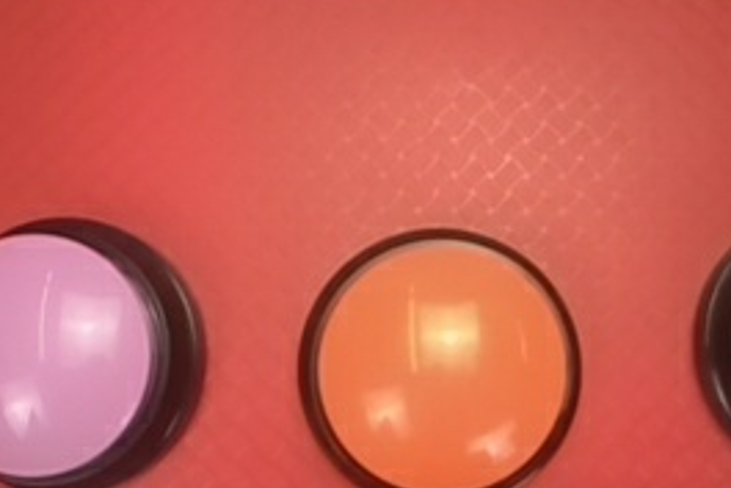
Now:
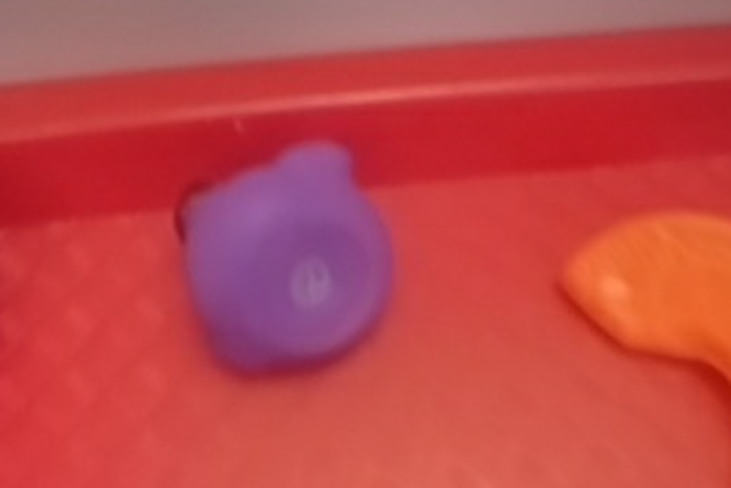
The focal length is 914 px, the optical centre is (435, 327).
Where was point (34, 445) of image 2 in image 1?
out of view
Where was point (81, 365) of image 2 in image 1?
out of view
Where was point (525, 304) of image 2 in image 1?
out of view
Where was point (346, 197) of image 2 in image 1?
out of view
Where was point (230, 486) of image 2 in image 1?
out of view
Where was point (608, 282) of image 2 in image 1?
out of view
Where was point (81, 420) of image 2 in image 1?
out of view
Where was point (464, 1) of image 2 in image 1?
out of view
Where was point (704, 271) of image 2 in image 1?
out of view
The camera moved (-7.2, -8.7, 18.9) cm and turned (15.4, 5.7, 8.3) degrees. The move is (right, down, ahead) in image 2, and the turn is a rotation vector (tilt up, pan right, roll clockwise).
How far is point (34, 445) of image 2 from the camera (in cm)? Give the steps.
In image 1: out of view, so can't triangulate
Estimated depth ≈ 13.8 cm
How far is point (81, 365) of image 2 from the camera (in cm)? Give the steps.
In image 1: out of view, so can't triangulate
Estimated depth ≈ 14.3 cm
